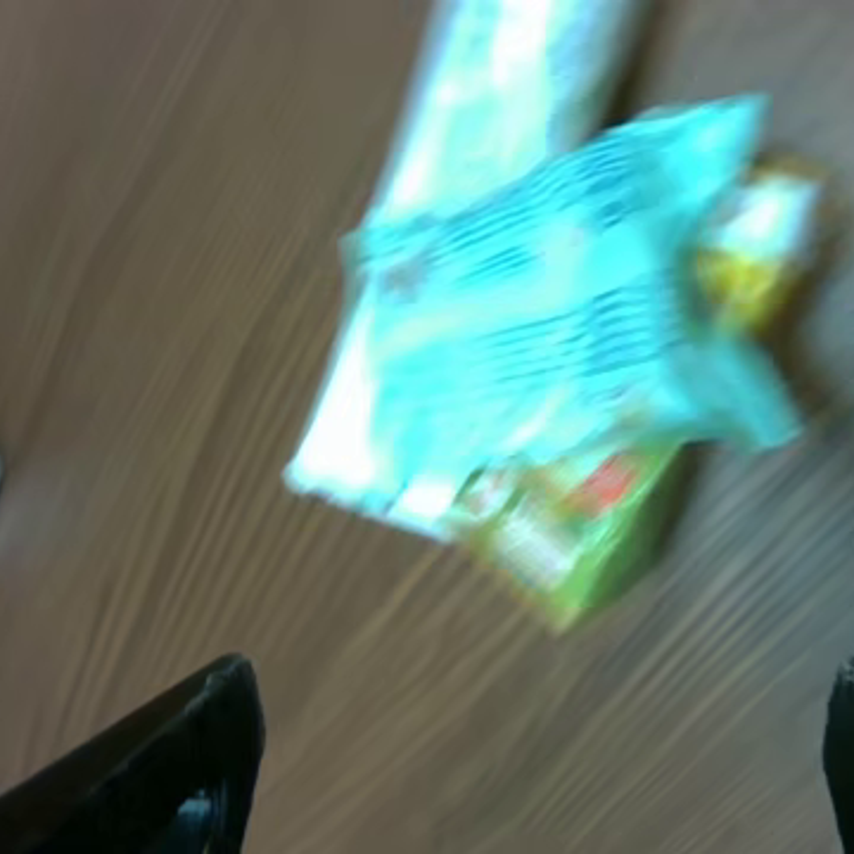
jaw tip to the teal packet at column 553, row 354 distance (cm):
11.0
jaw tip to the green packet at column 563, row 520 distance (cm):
11.7
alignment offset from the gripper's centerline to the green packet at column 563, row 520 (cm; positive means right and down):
(0.6, 4.1)
